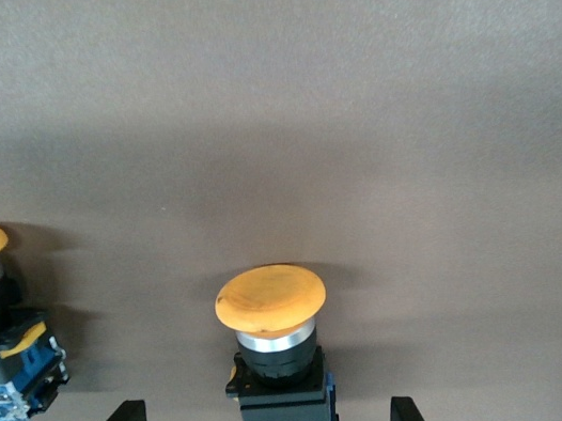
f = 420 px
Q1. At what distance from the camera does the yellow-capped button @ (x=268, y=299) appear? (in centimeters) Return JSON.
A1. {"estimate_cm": 13.8}

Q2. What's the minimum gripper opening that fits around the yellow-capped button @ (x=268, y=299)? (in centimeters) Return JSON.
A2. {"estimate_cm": 3.7}

